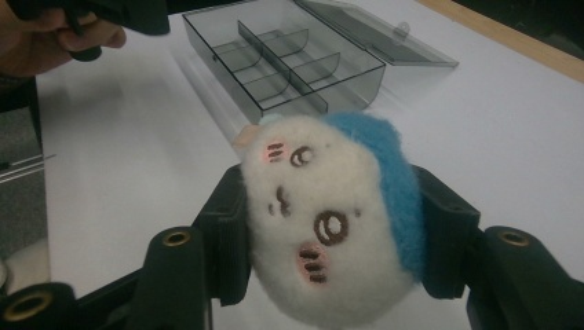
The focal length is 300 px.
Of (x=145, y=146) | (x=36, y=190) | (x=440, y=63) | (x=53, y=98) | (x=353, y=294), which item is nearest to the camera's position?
(x=353, y=294)

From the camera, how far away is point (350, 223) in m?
0.063

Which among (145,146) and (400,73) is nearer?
(145,146)

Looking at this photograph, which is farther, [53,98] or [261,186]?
[53,98]

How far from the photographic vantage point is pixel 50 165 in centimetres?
23.6

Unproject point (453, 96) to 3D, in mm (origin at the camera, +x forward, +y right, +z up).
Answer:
(306, 166, 70)

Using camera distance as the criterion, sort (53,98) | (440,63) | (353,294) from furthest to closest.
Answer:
(440,63) > (53,98) > (353,294)

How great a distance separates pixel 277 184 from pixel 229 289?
0.085 ft

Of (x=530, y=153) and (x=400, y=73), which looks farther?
(x=400, y=73)

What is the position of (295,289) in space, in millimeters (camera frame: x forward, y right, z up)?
(65, 1, -27)

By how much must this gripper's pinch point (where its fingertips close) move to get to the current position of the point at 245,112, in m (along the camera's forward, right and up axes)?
(0.149, -0.049, 0.053)

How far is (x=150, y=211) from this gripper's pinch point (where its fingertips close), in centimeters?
14.9

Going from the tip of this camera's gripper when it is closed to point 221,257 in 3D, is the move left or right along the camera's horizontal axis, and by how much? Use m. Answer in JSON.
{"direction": "left", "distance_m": 0.024}

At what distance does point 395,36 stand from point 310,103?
0.714 feet

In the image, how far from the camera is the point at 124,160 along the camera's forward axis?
0.788 feet

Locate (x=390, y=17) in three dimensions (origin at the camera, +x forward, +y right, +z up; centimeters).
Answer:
(42.2, 14.0, 20.9)

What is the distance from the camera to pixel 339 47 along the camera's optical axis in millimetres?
306

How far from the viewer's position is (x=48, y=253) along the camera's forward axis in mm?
189

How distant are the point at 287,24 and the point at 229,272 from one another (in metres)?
0.375

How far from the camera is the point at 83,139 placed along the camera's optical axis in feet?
0.832

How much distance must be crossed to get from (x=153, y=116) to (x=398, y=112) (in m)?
0.231

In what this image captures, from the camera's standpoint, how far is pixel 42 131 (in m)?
0.259

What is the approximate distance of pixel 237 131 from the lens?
0.265m

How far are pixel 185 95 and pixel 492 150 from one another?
0.287 metres

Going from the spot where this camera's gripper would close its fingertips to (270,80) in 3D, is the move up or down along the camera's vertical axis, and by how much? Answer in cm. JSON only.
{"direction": "up", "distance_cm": 8.6}

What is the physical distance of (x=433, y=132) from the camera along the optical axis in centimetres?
27.0

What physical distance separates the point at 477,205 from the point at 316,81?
7.40 inches
